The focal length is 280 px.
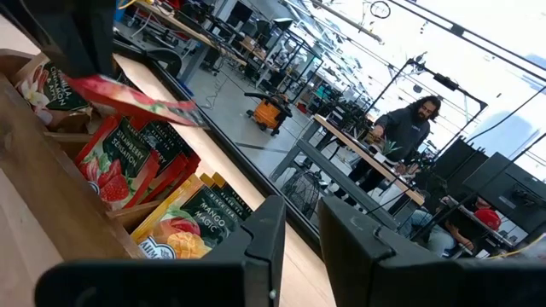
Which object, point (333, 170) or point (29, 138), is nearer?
point (29, 138)

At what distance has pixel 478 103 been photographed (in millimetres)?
3030

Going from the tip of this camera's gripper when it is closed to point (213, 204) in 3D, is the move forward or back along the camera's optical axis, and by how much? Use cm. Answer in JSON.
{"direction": "forward", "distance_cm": 8.7}

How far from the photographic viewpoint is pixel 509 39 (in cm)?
297.3

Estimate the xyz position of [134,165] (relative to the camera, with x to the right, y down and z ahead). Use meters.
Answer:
(-0.097, 0.008, 0.189)

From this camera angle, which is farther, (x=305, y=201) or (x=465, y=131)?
(x=465, y=131)

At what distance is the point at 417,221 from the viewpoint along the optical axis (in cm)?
251.3

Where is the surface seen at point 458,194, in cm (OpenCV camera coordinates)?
(162.9, 35.8, 242.6)

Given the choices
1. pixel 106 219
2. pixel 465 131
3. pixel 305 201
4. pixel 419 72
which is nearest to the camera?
pixel 106 219

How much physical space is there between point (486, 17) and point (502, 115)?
3.658ft

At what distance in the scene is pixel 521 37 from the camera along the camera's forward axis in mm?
2913

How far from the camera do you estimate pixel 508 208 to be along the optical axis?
2195 millimetres

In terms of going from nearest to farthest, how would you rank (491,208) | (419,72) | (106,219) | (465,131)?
(106,219) < (491,208) < (465,131) < (419,72)

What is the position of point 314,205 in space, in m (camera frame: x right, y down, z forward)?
(0.288, 0.377, 2.023)

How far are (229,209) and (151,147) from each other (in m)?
0.071

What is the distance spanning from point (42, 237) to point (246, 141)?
312.2 cm

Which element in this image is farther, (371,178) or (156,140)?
(371,178)

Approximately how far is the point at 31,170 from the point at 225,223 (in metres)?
0.133

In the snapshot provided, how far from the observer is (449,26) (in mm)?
3279

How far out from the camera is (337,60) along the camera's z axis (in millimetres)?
4104

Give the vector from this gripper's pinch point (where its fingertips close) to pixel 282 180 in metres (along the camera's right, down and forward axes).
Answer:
(0.067, 0.242, 2.677)

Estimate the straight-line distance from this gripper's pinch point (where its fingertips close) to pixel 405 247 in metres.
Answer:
0.050

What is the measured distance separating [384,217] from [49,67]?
2484 millimetres

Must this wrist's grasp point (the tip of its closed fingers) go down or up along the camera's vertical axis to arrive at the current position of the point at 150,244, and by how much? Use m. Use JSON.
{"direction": "down", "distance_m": 0.038}

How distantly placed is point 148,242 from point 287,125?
416.1cm

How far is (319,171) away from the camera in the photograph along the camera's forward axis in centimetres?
287.9

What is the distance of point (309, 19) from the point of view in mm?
4273
